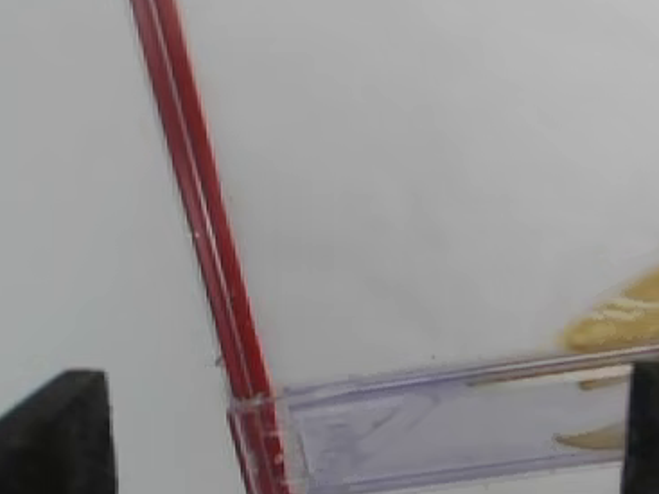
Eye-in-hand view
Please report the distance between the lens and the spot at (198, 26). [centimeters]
21.2 cm
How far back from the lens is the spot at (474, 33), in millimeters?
208 mm
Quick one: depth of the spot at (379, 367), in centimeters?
24.3 cm
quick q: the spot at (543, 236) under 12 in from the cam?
yep
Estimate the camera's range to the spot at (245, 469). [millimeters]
257 mm
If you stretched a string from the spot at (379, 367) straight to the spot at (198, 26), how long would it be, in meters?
0.102 m
